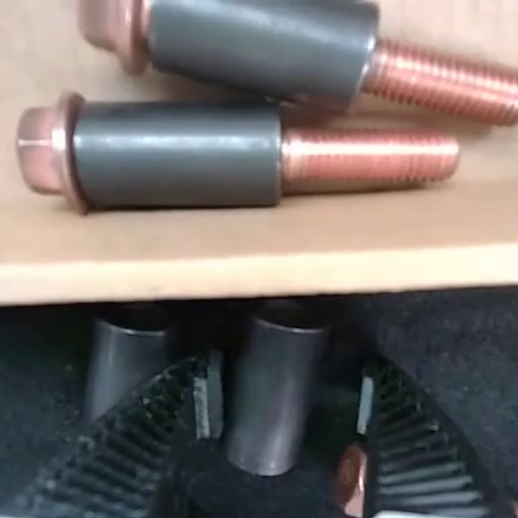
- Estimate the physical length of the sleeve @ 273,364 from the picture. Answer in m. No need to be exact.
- approximately 0.04 metres
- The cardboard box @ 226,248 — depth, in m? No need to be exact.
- approximately 0.08 metres
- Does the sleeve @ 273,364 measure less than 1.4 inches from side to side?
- yep
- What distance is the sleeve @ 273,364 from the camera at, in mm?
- approximately 116 millimetres
